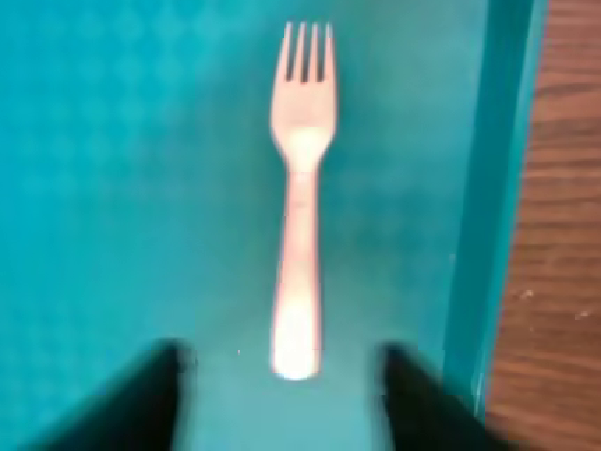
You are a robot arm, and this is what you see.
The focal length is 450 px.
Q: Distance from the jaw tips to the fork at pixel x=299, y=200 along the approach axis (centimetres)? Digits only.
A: 9.5
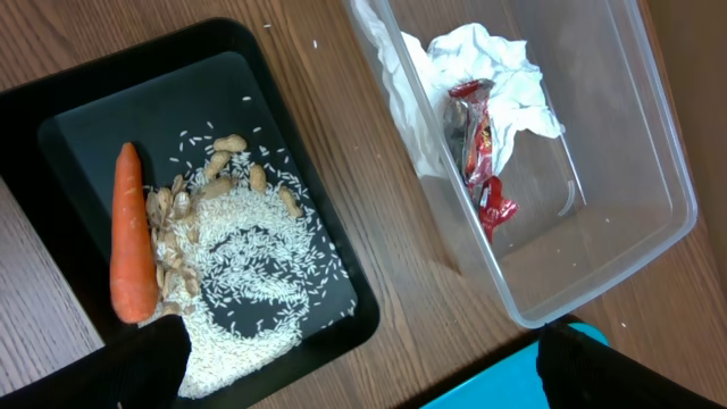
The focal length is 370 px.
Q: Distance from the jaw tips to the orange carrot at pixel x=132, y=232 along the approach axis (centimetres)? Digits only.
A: 16.2
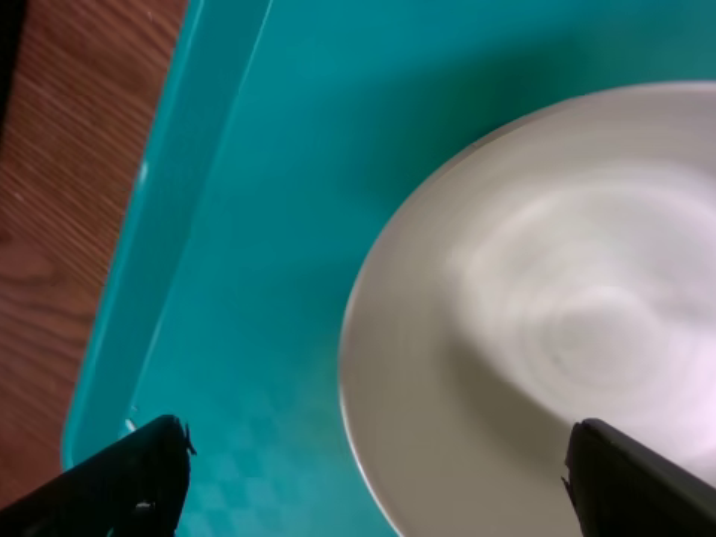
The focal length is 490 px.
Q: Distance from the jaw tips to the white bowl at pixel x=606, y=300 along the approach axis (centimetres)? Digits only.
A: 5.0
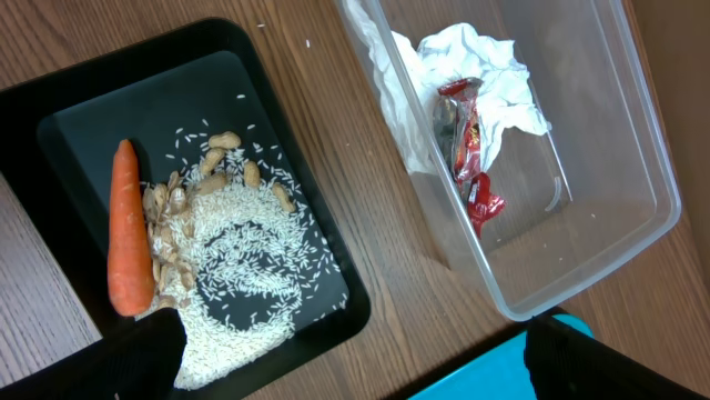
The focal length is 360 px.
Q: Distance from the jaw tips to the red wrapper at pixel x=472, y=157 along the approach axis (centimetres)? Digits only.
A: 21.4
